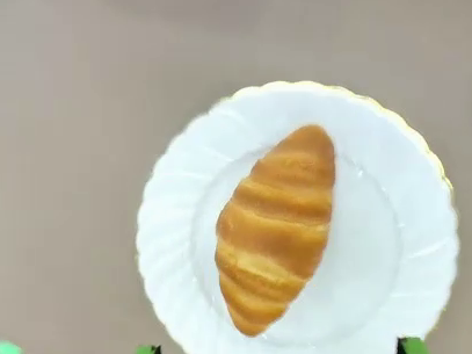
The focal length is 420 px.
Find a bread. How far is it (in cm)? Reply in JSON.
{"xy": [274, 219], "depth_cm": 25.5}
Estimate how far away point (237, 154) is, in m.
0.27
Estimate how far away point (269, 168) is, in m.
0.26
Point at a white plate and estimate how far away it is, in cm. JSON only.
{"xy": [379, 286], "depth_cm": 28.1}
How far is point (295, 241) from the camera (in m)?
0.25
